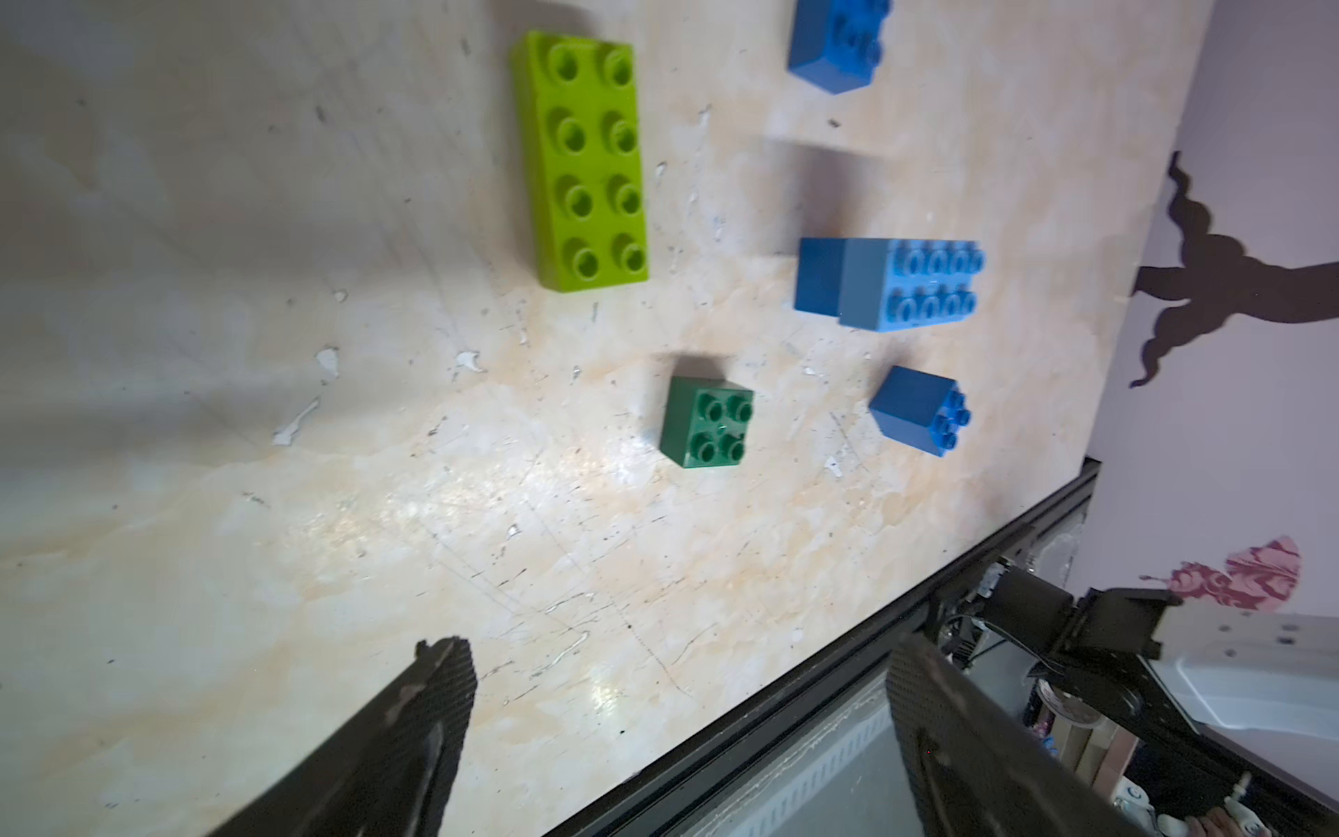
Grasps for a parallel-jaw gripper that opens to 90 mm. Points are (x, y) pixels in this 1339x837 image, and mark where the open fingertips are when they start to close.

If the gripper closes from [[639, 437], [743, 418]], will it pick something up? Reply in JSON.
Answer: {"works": true}

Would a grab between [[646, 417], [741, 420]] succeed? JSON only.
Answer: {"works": true}

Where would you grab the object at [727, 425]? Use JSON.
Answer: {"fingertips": [[685, 354], [702, 476]]}

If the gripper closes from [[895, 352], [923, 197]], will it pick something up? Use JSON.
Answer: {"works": true}

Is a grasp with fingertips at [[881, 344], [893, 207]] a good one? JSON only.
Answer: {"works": true}

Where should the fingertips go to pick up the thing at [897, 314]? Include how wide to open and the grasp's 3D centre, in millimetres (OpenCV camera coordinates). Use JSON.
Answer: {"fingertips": [[865, 343], [882, 209]], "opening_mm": 53, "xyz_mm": [86, -50, 203]}

